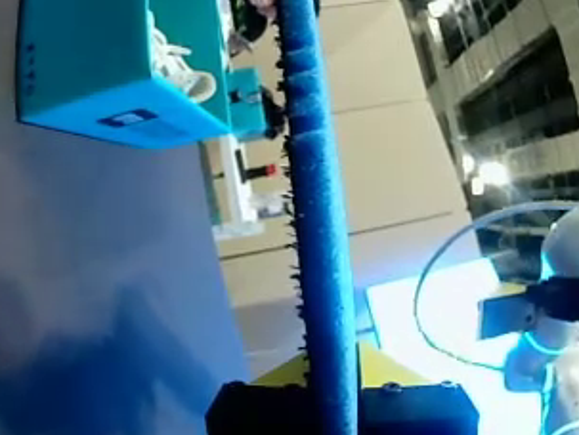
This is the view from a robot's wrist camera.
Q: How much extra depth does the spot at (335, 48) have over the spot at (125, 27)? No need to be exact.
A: Close to 7 ft.
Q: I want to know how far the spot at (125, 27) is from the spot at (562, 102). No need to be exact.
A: roughly 18 ft
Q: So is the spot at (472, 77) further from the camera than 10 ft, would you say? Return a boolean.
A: true
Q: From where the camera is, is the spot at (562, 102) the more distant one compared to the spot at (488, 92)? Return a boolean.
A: false
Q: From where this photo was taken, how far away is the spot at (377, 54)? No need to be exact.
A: It's roughly 8 ft from the lens.
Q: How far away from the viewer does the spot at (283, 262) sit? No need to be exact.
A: I'd say 7 ft.
